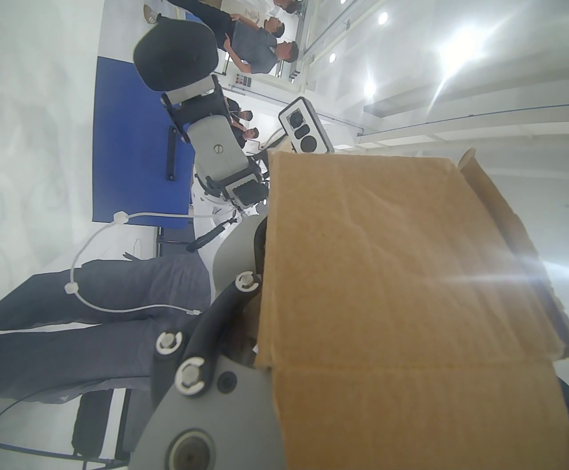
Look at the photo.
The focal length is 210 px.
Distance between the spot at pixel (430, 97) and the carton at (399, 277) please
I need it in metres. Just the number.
6.11

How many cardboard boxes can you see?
One

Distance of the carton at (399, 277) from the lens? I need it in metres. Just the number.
0.07

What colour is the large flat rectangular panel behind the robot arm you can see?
Blue.

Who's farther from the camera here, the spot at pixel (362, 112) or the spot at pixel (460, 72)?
spot at pixel (362, 112)

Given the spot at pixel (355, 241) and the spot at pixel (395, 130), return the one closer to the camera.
spot at pixel (355, 241)

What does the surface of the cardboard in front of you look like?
It is plain and unprinted, with some creases and wrinkles.

